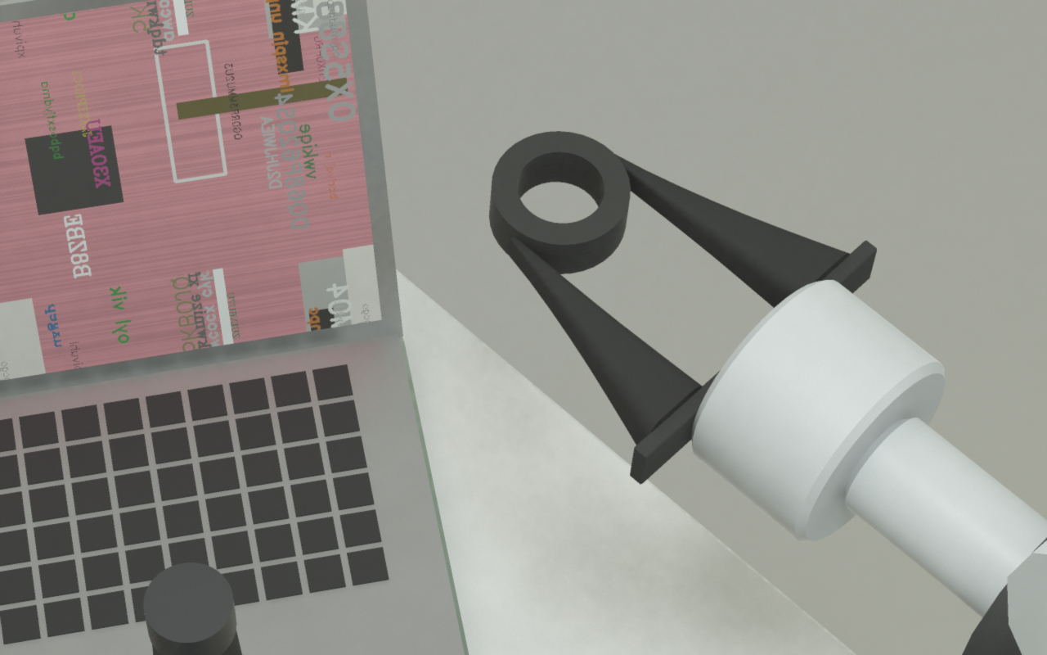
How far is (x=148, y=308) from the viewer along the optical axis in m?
1.440

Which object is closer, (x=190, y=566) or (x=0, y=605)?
(x=190, y=566)

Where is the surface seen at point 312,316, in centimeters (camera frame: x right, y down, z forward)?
(-9.5, -0.5, 145.8)

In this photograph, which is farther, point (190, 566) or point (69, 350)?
point (69, 350)

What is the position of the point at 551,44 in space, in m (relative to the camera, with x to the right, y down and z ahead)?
(0.022, -0.222, 2.537)

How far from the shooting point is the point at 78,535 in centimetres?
141.4

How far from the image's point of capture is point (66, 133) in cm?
138.5

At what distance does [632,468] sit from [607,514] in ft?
1.017

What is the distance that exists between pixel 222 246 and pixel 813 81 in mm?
1160

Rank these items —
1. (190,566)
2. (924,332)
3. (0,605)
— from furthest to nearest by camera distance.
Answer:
(924,332) → (0,605) → (190,566)

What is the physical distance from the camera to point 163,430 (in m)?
1.444

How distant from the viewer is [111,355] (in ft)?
4.756

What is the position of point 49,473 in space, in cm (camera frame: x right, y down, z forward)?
(-21.0, 6.5, 143.0)

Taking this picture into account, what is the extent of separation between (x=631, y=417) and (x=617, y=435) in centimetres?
121.8

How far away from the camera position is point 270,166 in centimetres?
141.2

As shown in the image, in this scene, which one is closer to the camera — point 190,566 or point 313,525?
point 190,566

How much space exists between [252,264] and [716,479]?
0.942 metres

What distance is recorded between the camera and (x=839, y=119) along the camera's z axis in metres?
2.502

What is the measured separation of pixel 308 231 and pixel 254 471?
0.109m

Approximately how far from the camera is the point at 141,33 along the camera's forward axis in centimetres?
136.6

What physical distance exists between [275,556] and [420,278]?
1020 millimetres

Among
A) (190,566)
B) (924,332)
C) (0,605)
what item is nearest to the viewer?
(190,566)

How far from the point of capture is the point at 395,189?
8.079ft
